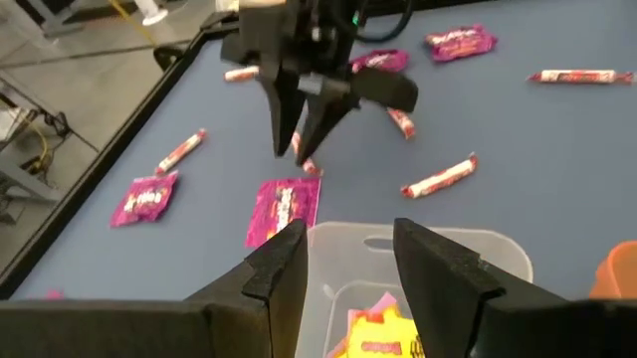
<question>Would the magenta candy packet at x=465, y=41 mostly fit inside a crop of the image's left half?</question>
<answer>no</answer>
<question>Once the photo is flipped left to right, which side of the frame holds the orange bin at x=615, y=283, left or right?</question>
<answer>left</answer>
